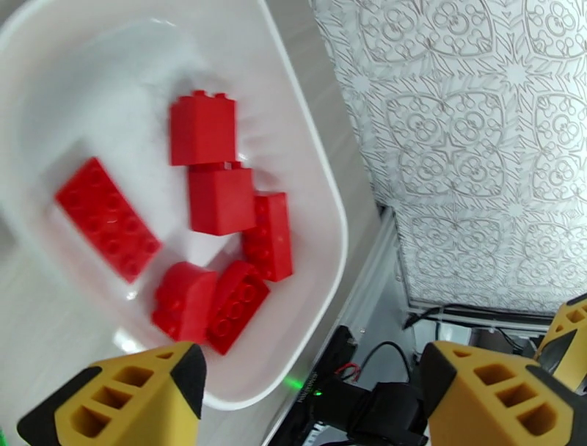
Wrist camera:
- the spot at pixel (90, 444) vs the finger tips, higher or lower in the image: Lower.
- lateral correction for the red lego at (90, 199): Left.
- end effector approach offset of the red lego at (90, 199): 5.2 cm.
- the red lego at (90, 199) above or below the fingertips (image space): Above.
